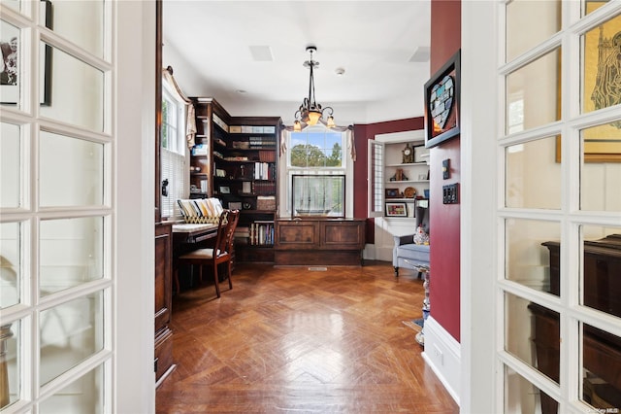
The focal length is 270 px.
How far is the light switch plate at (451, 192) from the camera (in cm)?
168.6
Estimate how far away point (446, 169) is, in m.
1.756
